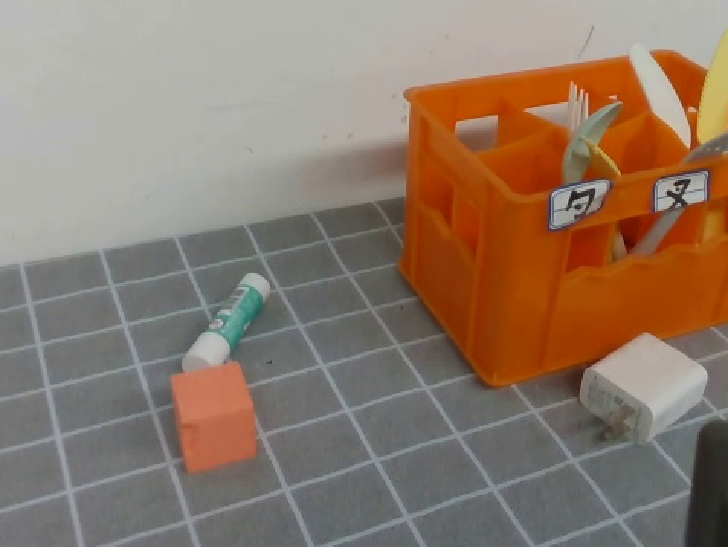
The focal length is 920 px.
depth of the spoon at x=591, y=145
(a) 0.05 meters (b) 0.22 meters (c) 0.10 meters (d) 0.49 meters
d
whats closer to the camera the spot at x=377, y=298 or the spot at x=138, y=489
(a) the spot at x=138, y=489 (b) the spot at x=377, y=298
a
Which is the more distant of the spot at x=495, y=362 and the spot at x=121, y=153?
(a) the spot at x=121, y=153 (b) the spot at x=495, y=362
a
Which is closer to the camera if you compare the spot at x=429, y=486 and the spot at x=421, y=5?
(a) the spot at x=429, y=486 (b) the spot at x=421, y=5
a
Depth of the spot at x=711, y=22 from the viewer?
(a) 2.71 meters (b) 1.74 meters (c) 1.12 meters (d) 0.72 meters
d
What is the direct line distance between the spot at x=429, y=486 and the spot at x=495, y=362?
(a) 0.20 meters (b) 0.13 meters (c) 0.09 meters
c
What's the length of the vector from the spot at x=377, y=298 to the spoon at x=591, y=145?
(a) 0.09 meters (b) 0.18 meters
b
